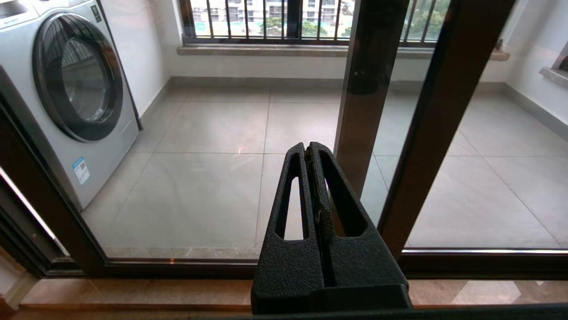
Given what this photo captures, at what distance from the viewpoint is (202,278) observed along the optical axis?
3.129 feet

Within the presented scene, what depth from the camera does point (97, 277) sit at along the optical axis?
0.943 metres

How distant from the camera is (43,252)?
3.098 feet

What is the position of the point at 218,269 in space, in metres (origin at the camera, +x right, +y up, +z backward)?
(-0.209, -0.353, -0.929)

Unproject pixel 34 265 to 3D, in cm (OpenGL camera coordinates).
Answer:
(-80.0, -33.7, -91.8)

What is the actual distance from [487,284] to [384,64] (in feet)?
2.738

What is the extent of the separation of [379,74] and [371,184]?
28.5 cm

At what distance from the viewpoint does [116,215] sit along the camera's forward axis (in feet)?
3.555

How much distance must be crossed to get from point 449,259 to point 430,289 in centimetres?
11.2

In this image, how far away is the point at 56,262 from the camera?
0.978 meters

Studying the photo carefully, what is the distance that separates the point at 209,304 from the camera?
884 mm

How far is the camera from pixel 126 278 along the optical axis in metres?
0.940

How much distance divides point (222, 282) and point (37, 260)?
0.611 meters

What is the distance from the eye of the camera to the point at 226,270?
0.933m

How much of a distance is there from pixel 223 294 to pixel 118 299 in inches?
12.70

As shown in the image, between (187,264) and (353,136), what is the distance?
66.8 cm

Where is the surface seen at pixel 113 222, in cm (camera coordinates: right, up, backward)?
(-64.4, -23.4, -108.2)

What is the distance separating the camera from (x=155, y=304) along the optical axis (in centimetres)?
87.2
